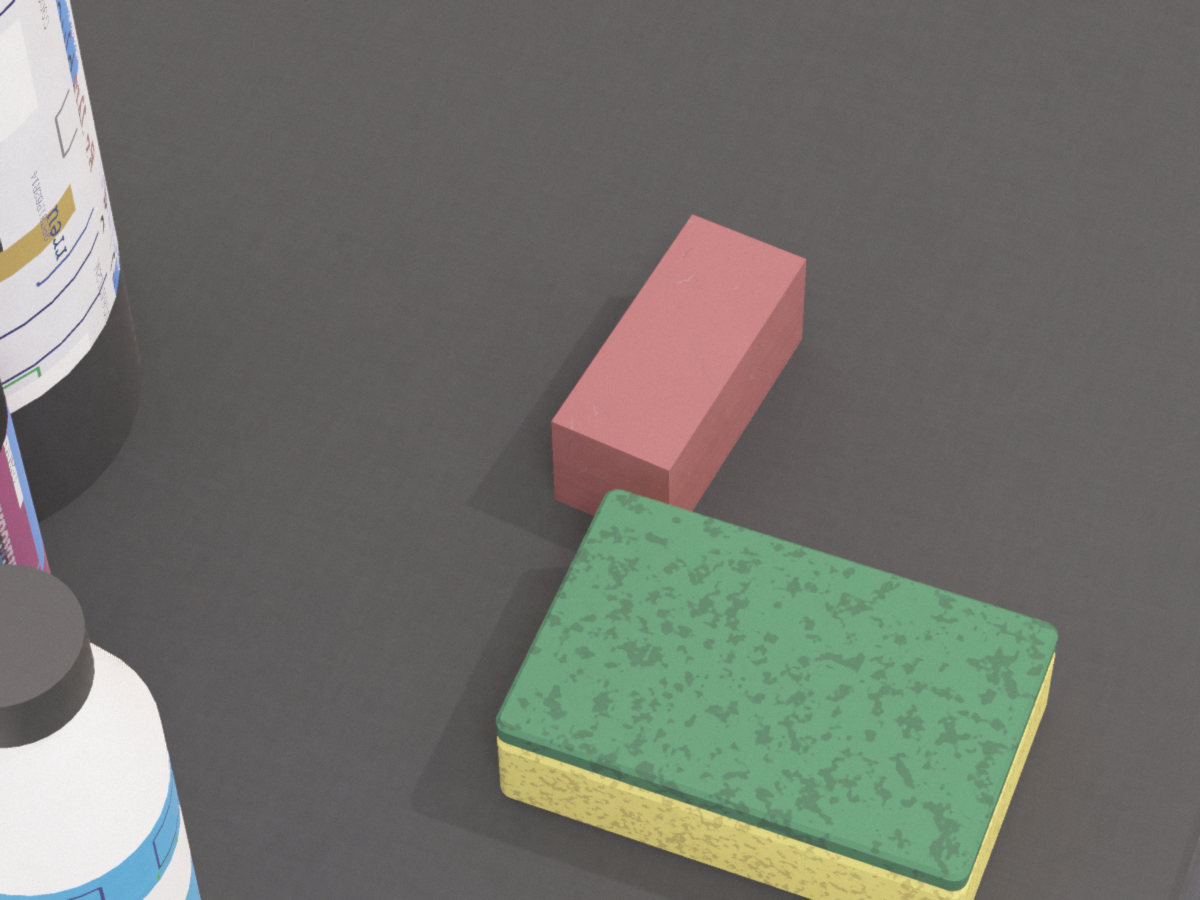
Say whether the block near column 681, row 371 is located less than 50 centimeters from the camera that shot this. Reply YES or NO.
NO.

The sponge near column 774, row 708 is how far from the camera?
67.8 centimeters.

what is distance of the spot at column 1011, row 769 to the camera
67.7 centimeters.

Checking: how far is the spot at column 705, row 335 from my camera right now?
73.5 centimeters.

